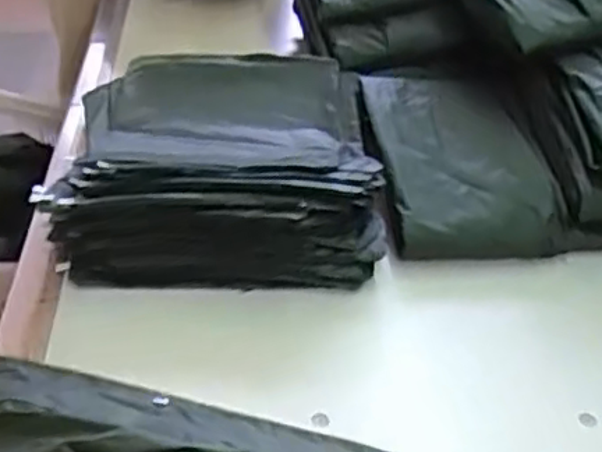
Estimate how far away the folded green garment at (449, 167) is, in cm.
90.0
